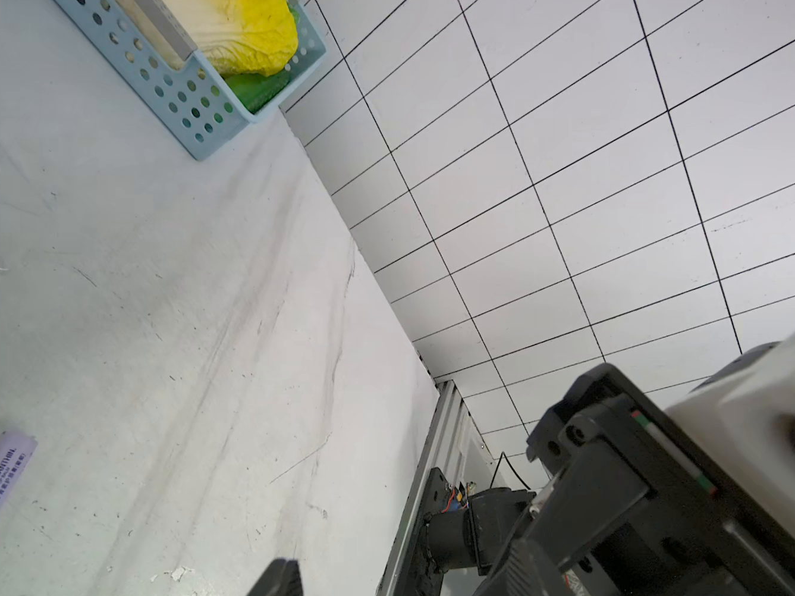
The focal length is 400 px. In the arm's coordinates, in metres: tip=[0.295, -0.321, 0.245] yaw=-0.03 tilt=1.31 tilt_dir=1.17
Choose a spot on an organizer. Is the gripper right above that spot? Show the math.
Organizer: at (190, 97)
Where the gripper would land: (383, 571)
Offset right in the picture ≈ -0.060 m
Offset up in the picture ≈ 0.356 m
Picture right, in the arm's axes = (cos(yaw), sin(yaw)) = (cos(-0.03), sin(-0.03)) = (1.000, -0.030)
Picture up, in the arm's axes = (-sin(yaw), cos(yaw)) = (0.030, 1.000)
Move = offset right * picture right + offset up * picture up = -0.060 * (1.000, -0.030) + 0.356 * (0.030, 1.000) = (-0.049, 0.358) m
Target = tip + move = (0.295, -0.321) + (-0.049, 0.358) = (0.246, 0.037) m
Length of the move = sqrt((-0.049)^2 + 0.358^2) = 0.361 m
Lined up (within 0.02 m)? 0.361 >= 0.02, so no
